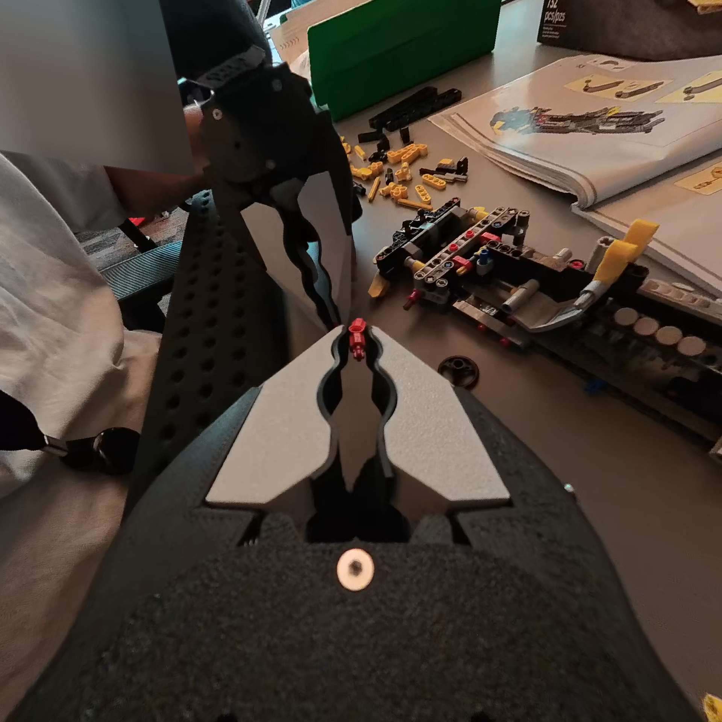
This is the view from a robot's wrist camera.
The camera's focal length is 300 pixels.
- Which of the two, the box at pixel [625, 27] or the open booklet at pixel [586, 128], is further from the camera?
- the box
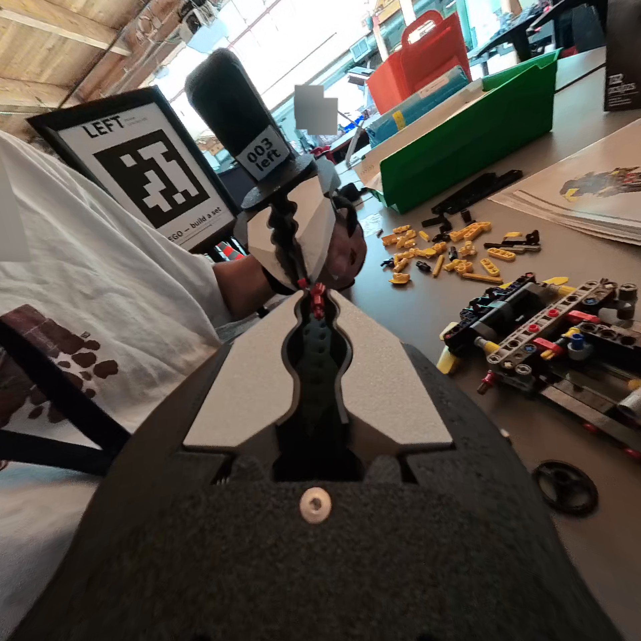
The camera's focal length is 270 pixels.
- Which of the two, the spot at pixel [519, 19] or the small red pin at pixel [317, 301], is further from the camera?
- the spot at pixel [519, 19]
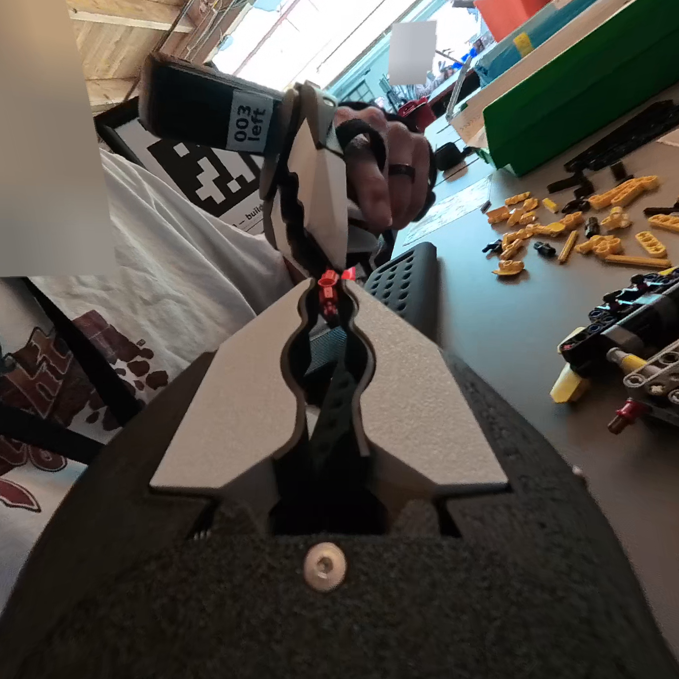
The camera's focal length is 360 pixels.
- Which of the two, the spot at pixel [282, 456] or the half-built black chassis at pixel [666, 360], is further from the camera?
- the half-built black chassis at pixel [666, 360]
